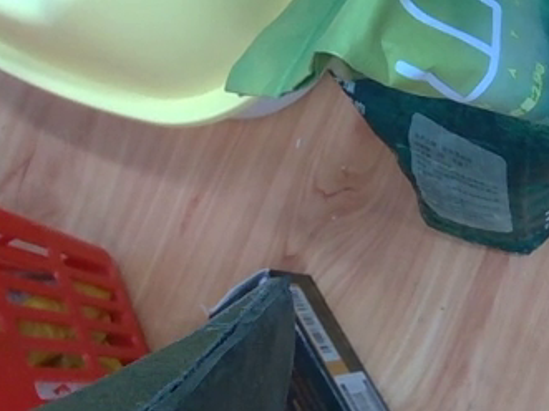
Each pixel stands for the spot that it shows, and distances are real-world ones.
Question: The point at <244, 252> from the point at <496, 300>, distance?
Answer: They're about 14.7 cm apart.

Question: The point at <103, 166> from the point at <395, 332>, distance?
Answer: They're about 21.2 cm apart.

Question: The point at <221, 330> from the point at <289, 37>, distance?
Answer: They're about 10.6 cm apart.

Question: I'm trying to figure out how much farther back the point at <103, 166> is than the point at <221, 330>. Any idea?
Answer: Around 35.7 cm deeper.

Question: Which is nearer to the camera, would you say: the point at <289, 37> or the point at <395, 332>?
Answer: The point at <289, 37> is the nearer one.

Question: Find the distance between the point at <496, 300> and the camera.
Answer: 35.4 cm.

